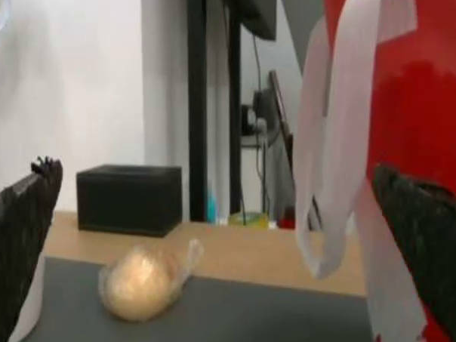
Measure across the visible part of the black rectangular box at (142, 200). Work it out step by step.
Physical size ≈ 22.5 cm
Edge pixels: (77, 199), (181, 202)
Apparent size = √((181 - 77)² + (202 - 199)²) = 104 px
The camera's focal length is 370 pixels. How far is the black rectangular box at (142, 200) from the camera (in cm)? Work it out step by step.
Depth = focal length × physical size / apparent size = 370 × 22.5 / 104 = 80.0 cm
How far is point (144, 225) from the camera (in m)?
0.748
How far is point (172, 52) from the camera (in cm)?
101.2
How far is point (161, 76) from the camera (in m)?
0.960
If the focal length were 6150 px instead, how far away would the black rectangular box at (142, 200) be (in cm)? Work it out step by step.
Depth = focal length × physical size / apparent size = 6150 × 22.5 / 104 = 1330.5 cm
